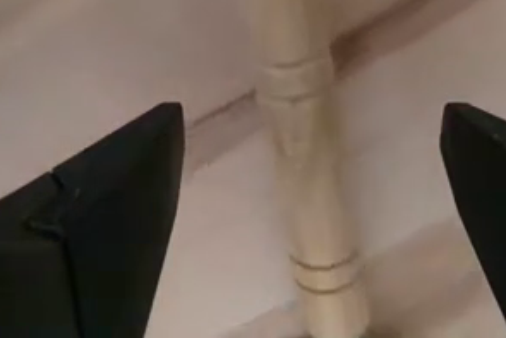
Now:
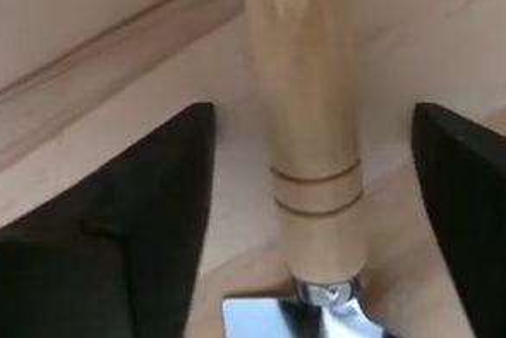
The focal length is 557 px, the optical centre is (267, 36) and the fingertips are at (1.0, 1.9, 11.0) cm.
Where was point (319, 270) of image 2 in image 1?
[328, 331]
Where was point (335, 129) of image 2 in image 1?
[335, 231]
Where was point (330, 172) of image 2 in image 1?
[333, 261]
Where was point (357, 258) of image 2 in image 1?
[360, 320]
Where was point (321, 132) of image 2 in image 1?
[324, 232]
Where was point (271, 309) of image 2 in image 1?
out of view
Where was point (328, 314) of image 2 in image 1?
out of view
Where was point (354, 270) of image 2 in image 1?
[357, 330]
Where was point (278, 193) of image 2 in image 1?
[295, 273]
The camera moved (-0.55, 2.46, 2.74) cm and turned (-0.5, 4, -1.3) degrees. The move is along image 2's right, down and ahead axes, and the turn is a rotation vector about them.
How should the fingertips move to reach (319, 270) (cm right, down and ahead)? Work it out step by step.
In image 1: (328, 331)
Lens distortion: small
Corrected for the turn = (328, 331) rotated by (0.5, -4, 1.3) degrees = (282, 324)
Disparity in y = 324 − 270 = 54 px
Pixels from centre = 324 − 36 = 288 px
Depth = (focal length × move down − pixels from centre × move ahead) / disparity = (557 × 2.46 − 288 × 2.74) / 54 = (1370.22 − 789.12) / 54 = 581.1 / 54 = 10.8 cm
Right of the camera = (x − centre x) × depth / focal length = (319 − 267) × 10.8 / 557 = 1.0 cm
Down from the camera = (y − centre y) × depth / focal length = (270 − 36) × 10.8 / 557 = 4.5 cm
From the fingertips = (right, down, depth) − fingertips = (1.0, 4.5, 10.8) − (1.0, 1.9, 11.0) = (0.0, 2.6, -0.2) cm
Between the fingers? no
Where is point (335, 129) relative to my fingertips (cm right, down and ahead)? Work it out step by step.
In image 1: (335, 231)
Lens distortion: small
Corrected for the turn = (335, 231) rotated by (0.5, -4, 1.3) degrees = (291, 225)
Disparity in y = 225 − 129 = 96 px
Pixels from centre = 225 − 36 = 189 px
Depth = (focal length × move down − pixels from centre × move ahead) / disparity = (557 × 2.46 − 189 × 2.74) / 96 = (1370.22 − 517.86) / 96 = 852.36 / 96 = 8.9 cm
Right of the camera = (x − centre x) × depth / focal length = (335 − 267) × 8.9 / 557 = 1.1 cm
Down from the camera = (y − centre y) × depth / focal length = (129 − 36) × 8.9 / 557 = 1.5 cm
From the fingertips = (right, down, depth) − fingertips = (1.1, 1.5, 8.9) − (1.0, 1.9, 11.0) = (0.1, -0.4, -2.1) cm
Between the fingers? maybe
